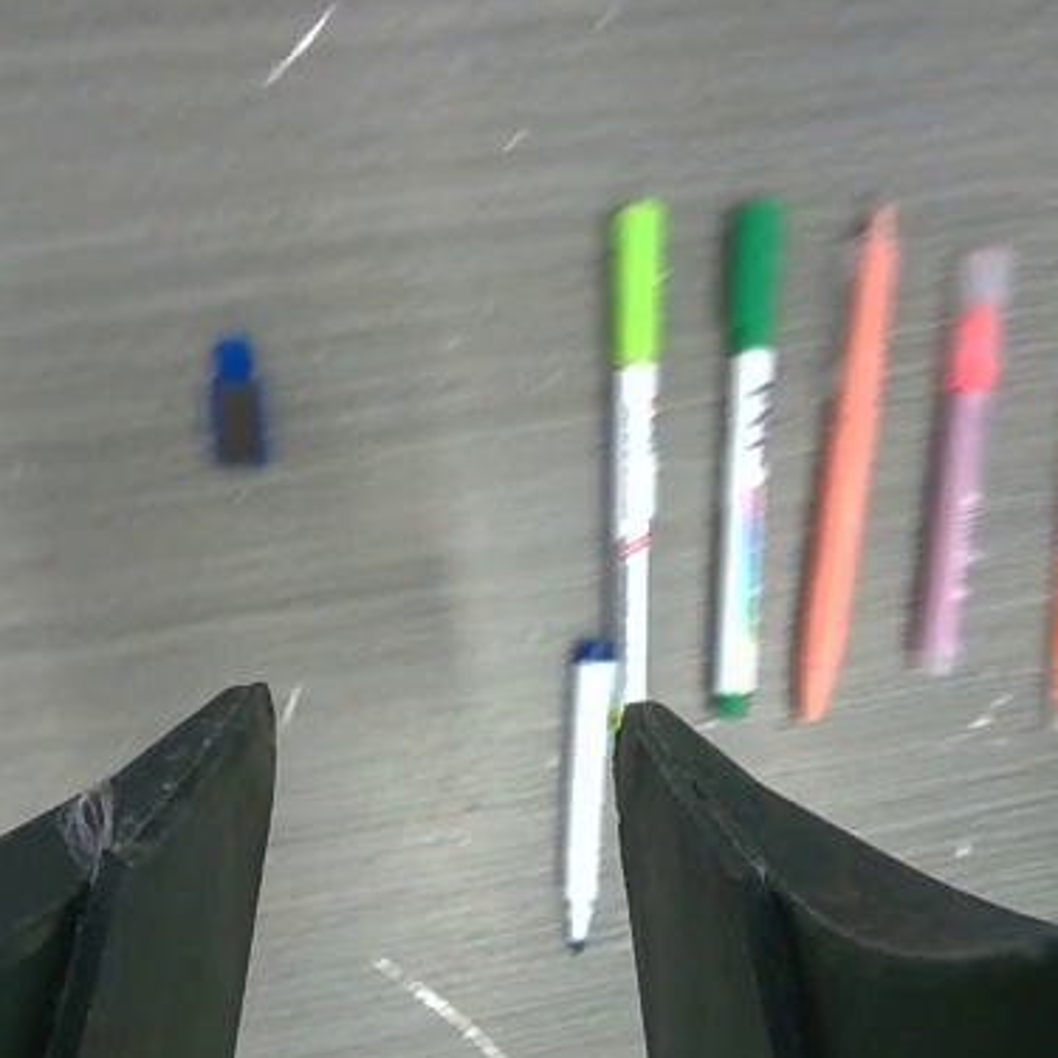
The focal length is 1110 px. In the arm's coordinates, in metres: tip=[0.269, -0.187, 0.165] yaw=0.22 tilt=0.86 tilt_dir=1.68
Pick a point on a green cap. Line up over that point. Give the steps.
Green cap: at (639, 224)
Where the gripper would land: (367, 627)
Error right in the picture ≈ 0.068 m
Error up in the picture ≈ 0.108 m
Picture right, in the arm's axes = (cos(yaw), sin(yaw)) = (cos(0.22), sin(0.22)) = (0.976, 0.218)
Picture up, in the arm's axes = (-sin(yaw), cos(yaw)) = (-0.218, 0.976)
Move = error right * picture right + error up * picture up = 0.068 * (0.976, 0.218) + 0.108 * (-0.218, 0.976) = (0.043, 0.120) m
New position = tip + move = (0.269, -0.187) + (0.043, 0.120) = (0.312, -0.067) m
Distance to move = sqrt(0.043^2 + 0.120^2) = 0.127 m
Lined up to begin with (within 0.02 m)? 0.127 >= 0.02, so no
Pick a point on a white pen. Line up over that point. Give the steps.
White pen: at (596, 661)
Where the gripper would land: (367, 627)
Error right in the picture ≈ 0.063 m
Error up in the picture ≈ -0.009 m
Picture right, in the arm's axes = (cos(yaw), sin(yaw)) = (cos(0.22), sin(0.22)) = (0.976, 0.218)
Picture up, in the arm's axes = (-sin(yaw), cos(yaw)) = (-0.218, 0.976)
Move = error right * picture right + error up * picture up = 0.063 * (0.976, 0.218) + (-0.009) * (-0.218, 0.976) = (0.063, 0.005) m
New position = tip + move = (0.269, -0.187) + (0.063, 0.005) = (0.332, -0.182) m
Distance to move = sqrt(0.063^2 + 0.005^2) = 0.063 m
Lined up to begin with (within 0.02 m)? 0.063 >= 0.02, so no
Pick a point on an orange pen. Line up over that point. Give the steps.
Orange pen: at (847, 483)
Where the gripper would land: (367, 627)
Error right in the picture ≈ 0.130 m
Error up in the picture ≈ 0.042 m
Picture right, in the arm's axes = (cos(yaw), sin(yaw)) = (cos(0.22), sin(0.22)) = (0.976, 0.218)
Picture up, in the arm's axes = (-sin(yaw), cos(yaw)) = (-0.218, 0.976)
Move = error right * picture right + error up * picture up = 0.130 * (0.976, 0.218) + 0.042 * (-0.218, 0.976) = (0.118, 0.069) m
New position = tip + move = (0.269, -0.187) + (0.118, 0.069) = (0.387, -0.118) m
Distance to move = sqrt(0.118^2 + 0.069^2) = 0.137 m
Lined up to begin with (within 0.02 m)? 0.137 >= 0.02, so no
